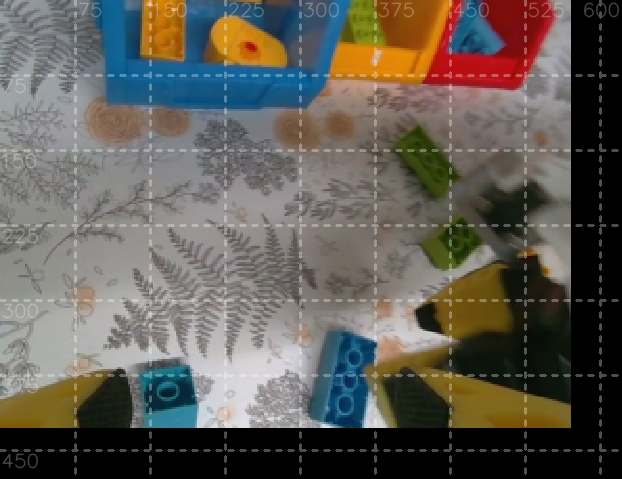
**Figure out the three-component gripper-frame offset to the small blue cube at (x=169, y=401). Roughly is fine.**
0.05 m to the left, 0.13 m down and 0.11 m forward, gripper frame.

